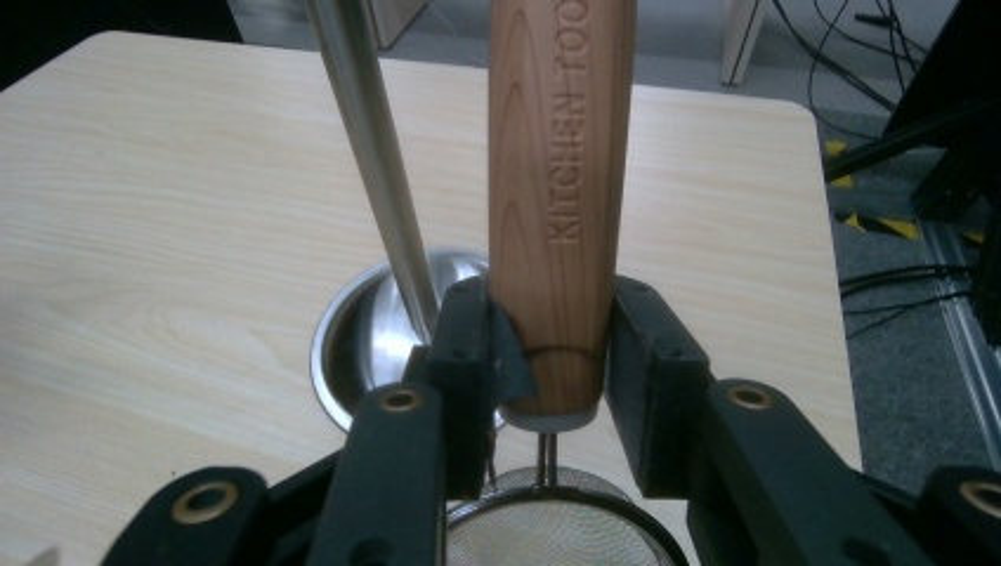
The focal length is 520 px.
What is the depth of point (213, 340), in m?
0.331
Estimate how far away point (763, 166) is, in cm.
39.4
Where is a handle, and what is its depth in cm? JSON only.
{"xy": [560, 41], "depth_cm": 7.9}
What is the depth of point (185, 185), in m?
0.425
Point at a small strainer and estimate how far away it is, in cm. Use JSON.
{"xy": [551, 517], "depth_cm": 8.6}
